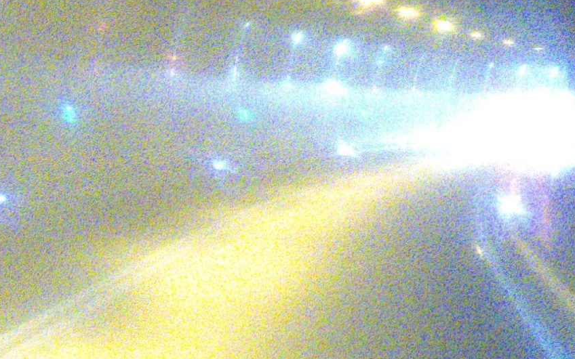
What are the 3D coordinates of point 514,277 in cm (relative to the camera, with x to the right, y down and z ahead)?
(219, 93, 2228)

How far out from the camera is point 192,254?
965 inches

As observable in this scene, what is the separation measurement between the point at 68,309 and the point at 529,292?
4762 millimetres

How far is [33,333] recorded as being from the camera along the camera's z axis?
15.7m

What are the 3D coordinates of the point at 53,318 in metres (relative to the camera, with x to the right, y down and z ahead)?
(-1.69, 0.99, 16.83)

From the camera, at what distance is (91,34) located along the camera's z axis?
1914 inches

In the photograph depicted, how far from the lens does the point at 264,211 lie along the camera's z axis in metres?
35.4

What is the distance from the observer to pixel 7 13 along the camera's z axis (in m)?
40.9

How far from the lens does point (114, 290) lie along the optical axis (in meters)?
19.5

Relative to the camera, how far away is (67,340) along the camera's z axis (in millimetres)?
15537

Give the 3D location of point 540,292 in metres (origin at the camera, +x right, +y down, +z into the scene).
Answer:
(2.17, 0.97, 19.97)

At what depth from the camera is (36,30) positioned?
43.6 metres

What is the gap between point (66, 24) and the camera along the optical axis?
46181mm

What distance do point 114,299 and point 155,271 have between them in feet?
12.0
